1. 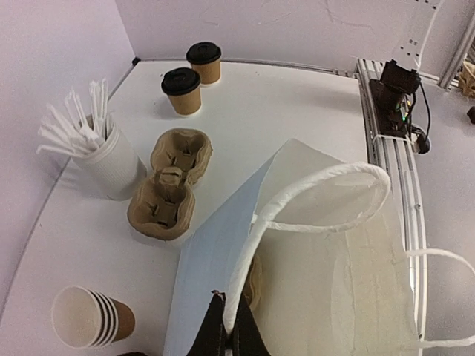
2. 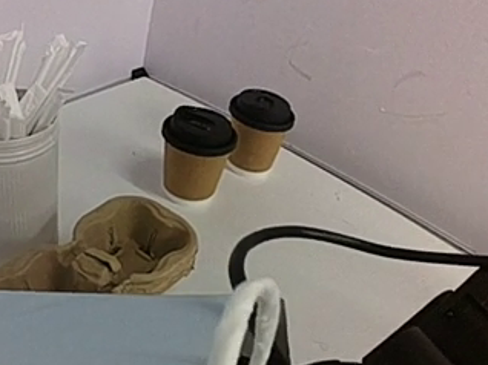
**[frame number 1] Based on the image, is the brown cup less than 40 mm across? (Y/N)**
N.

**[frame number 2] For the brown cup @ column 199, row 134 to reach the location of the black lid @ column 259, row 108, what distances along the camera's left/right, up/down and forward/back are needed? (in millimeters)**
81 mm to the right / 52 mm up / 77 mm forward.

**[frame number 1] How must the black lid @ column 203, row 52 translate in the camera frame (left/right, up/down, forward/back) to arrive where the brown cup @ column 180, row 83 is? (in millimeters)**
40 mm to the left / 106 mm down / 62 mm back.

